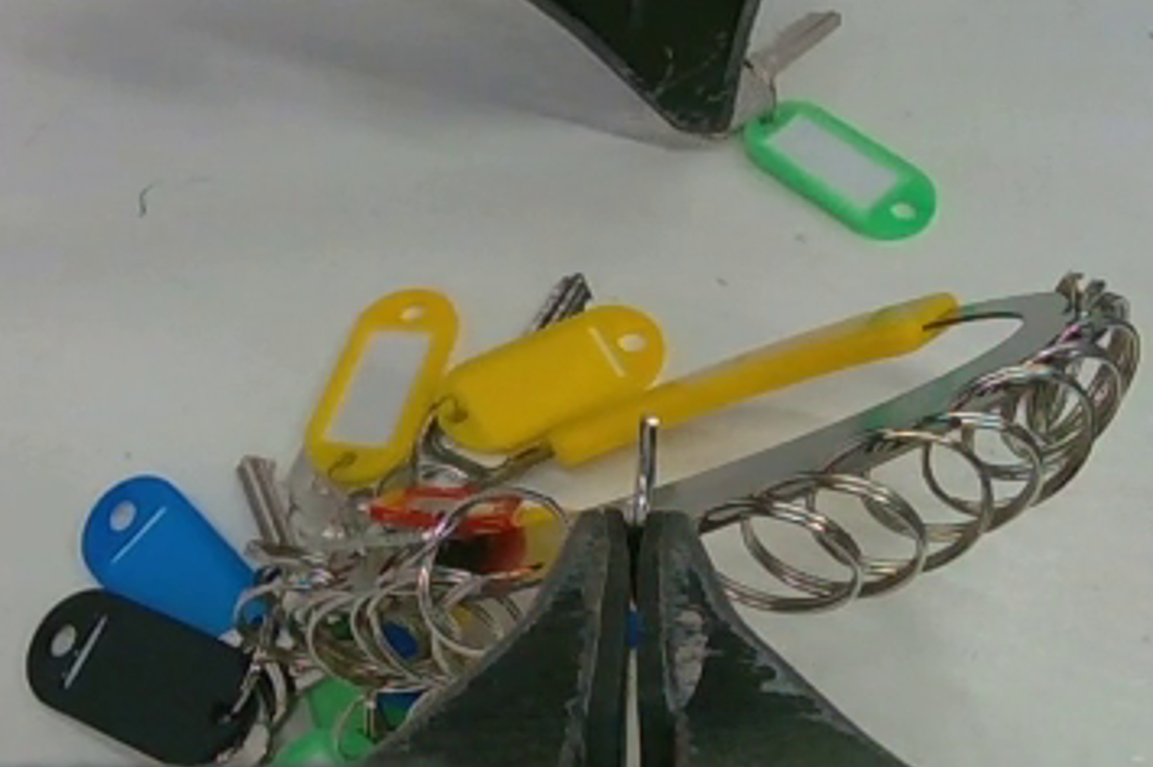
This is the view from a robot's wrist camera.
- What does the black tag @ column 141, row 677 measure across?
- Approximately 2.1 centimetres.
- Can you estimate how wide the blue tag @ column 157, row 554 actually is?
- Approximately 2.0 centimetres.
- Distance of the blue tag @ column 157, row 554 relative to the yellow tag @ column 891, row 329?
- Approximately 14.0 centimetres.
